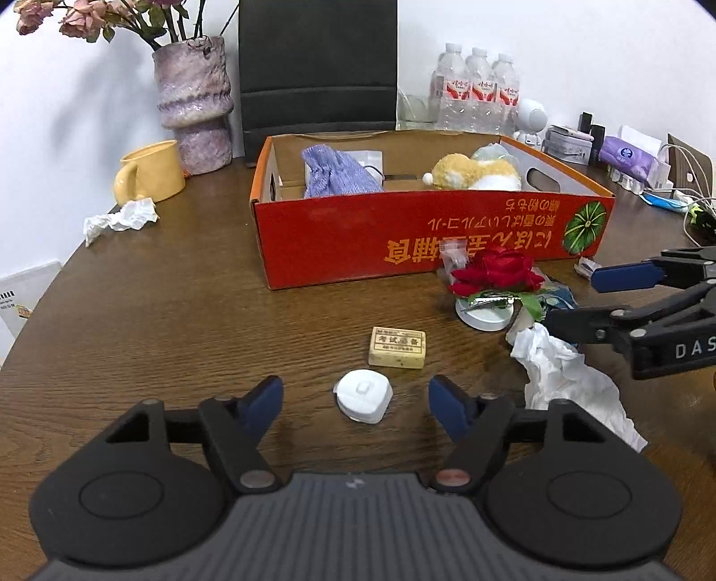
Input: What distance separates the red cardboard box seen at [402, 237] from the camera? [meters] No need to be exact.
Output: 0.23 meters.
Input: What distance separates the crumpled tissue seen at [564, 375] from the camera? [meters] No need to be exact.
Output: 0.14 meters.
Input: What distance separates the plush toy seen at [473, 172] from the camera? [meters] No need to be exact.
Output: 0.33 meters.
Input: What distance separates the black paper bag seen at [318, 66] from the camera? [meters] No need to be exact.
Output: 0.43 meters.
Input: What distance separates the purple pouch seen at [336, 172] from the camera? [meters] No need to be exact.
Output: 0.30 meters.
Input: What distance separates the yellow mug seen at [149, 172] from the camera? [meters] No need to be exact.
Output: 0.38 meters.
